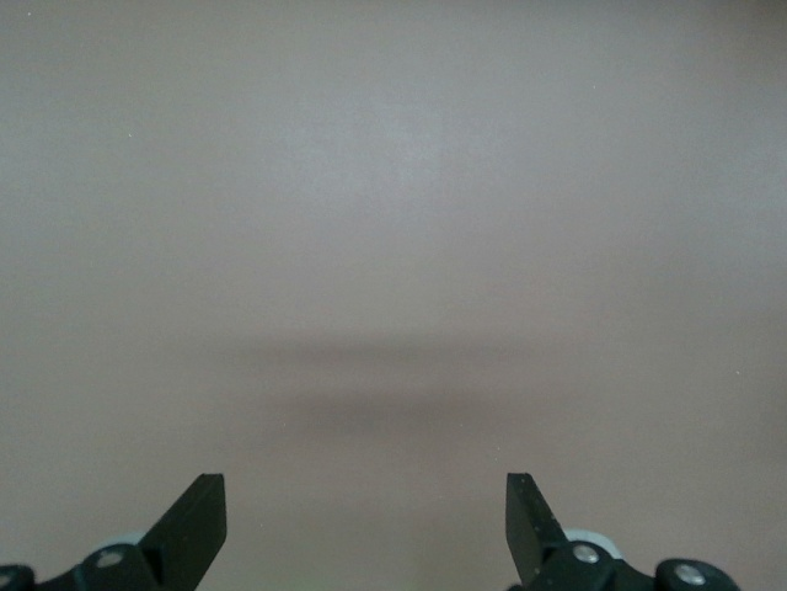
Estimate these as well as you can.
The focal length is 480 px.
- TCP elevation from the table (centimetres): 45
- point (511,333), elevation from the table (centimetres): 0
